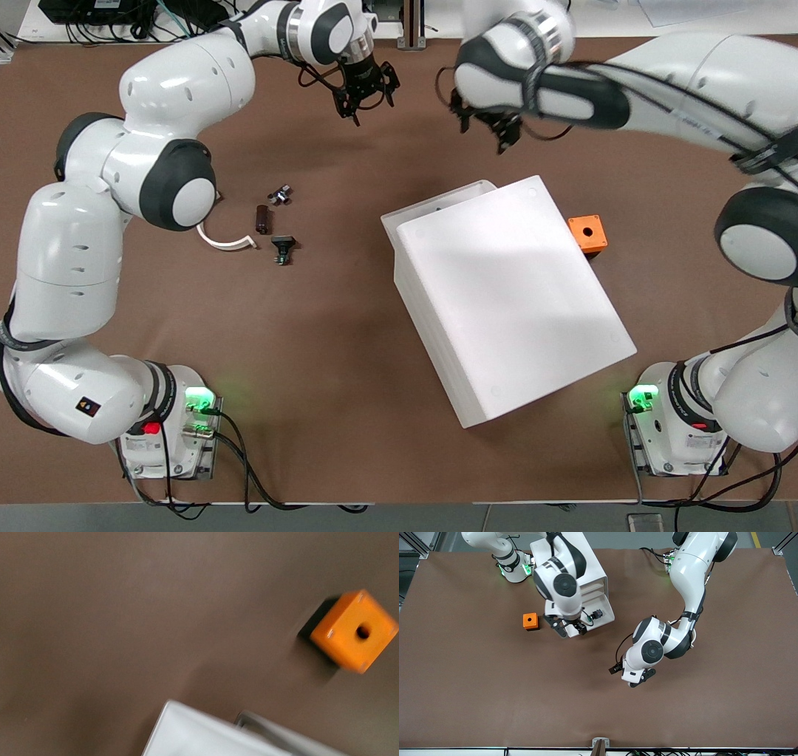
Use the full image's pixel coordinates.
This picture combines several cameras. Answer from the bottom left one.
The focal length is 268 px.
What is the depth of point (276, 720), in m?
0.40
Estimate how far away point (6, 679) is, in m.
0.34
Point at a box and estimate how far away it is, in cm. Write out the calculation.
Location: (355, 630)
Opposite edges: (330, 608), (380, 653)
Span in pixels = sqrt((380 - 330)^2 + (653 - 608)^2) = 67 px
Actual span: about 8.5 cm
Distance = focal length * actual span / span in pixels = 268 * 8.5 / 67 = 34.0 cm
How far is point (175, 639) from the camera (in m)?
0.36
